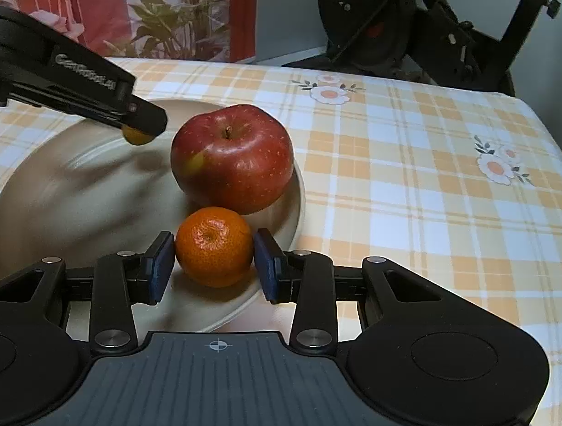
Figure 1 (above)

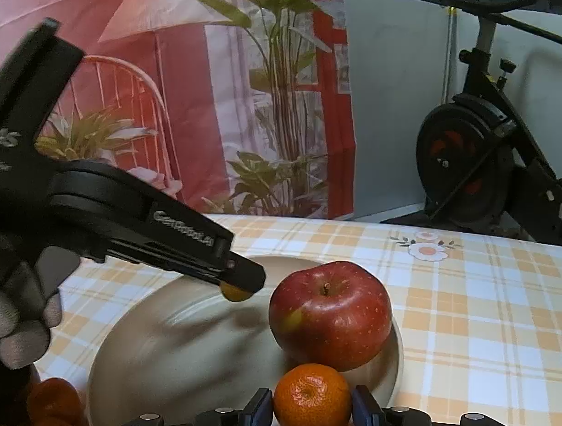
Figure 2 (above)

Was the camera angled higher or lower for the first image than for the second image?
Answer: lower
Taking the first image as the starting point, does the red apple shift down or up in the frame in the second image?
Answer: down
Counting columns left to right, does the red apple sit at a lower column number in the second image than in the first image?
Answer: no
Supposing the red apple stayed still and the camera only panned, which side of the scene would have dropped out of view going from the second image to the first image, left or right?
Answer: left
